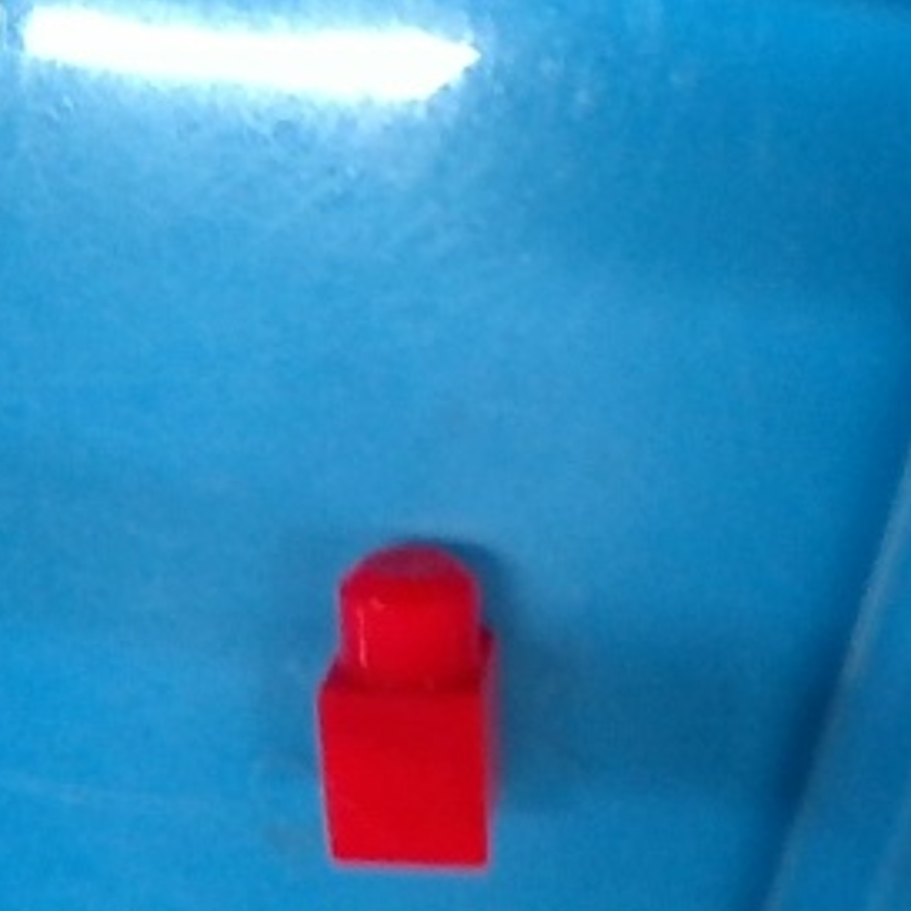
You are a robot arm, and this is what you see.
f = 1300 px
Longest side of the red block at (412, 685) — how long?
2.4 inches
Report the depth value at the red block at (412, 685).
9.5 inches
Set the gripper width for the red block at (412, 685): how wide is it?
1.3 inches
i need the depth for the blue tray at (161, 201)
9.4 inches
